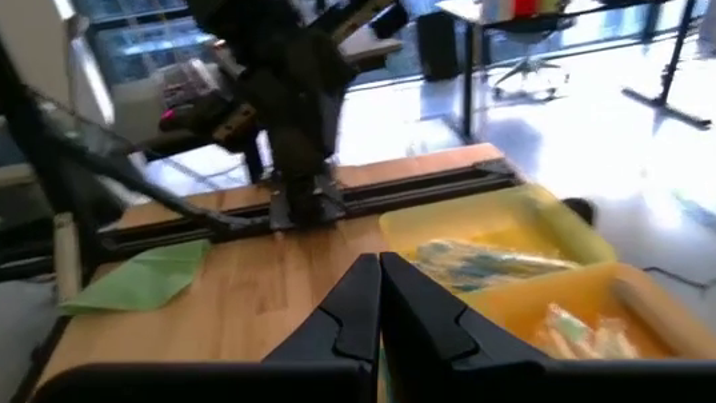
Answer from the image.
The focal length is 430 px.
[INFO] camera range to the spot at (x=398, y=212): 0.65 m
[INFO] farther object (the spot at (x=504, y=136) | the spot at (x=94, y=266)): the spot at (x=504, y=136)
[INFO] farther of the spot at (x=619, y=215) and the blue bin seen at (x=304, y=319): not in view
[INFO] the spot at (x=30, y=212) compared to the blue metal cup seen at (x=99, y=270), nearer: not in the image
[INFO] yellow bin in view: yes
